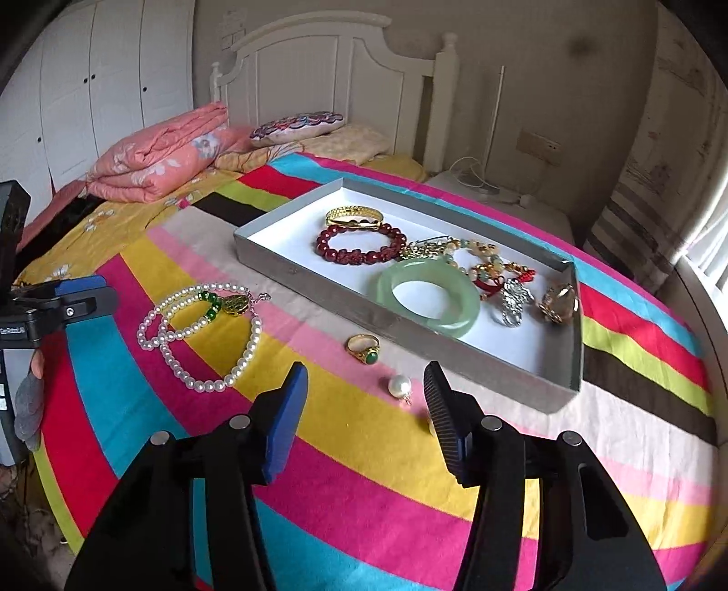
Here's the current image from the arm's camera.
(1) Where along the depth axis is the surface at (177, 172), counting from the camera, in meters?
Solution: approx. 0.784 meters
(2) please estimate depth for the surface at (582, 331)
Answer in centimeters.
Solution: approx. 16.3 centimeters
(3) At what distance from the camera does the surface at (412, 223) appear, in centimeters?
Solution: approx. 30.5 centimeters
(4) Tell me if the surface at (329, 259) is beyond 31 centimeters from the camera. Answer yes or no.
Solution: no
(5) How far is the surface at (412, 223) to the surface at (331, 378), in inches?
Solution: approx. 8.1 inches
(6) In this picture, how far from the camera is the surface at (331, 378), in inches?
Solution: approx. 6.6 inches
